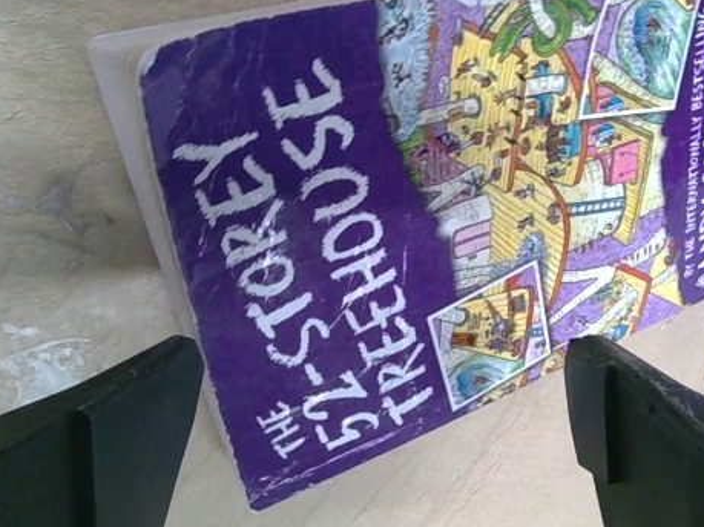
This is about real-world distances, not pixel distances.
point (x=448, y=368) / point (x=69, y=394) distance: 0.115 m
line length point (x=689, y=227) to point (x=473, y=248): 0.090 m
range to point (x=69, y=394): 0.110 m
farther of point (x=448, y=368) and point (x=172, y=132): Point (x=448, y=368)
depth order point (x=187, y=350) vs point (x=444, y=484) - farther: Point (x=444, y=484)
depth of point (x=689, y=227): 0.215 m
